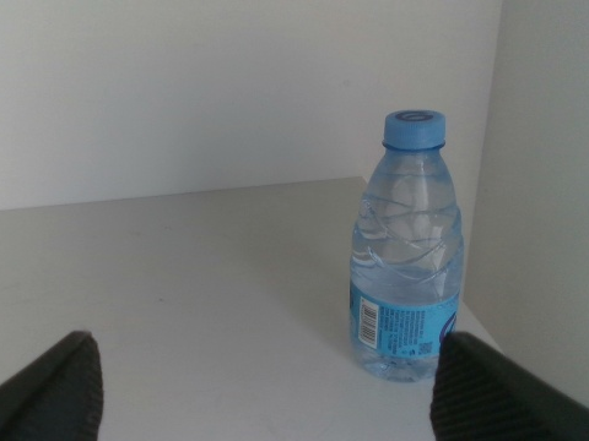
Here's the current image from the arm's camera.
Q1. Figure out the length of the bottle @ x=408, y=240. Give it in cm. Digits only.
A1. 16.5

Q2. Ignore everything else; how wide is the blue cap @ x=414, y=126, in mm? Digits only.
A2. 31

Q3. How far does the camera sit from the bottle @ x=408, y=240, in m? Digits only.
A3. 0.314

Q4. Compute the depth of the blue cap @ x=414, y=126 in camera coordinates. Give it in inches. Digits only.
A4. 11.7

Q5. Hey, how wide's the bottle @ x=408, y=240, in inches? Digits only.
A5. 2.4

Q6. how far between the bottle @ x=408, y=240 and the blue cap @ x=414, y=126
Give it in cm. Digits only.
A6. 6.4

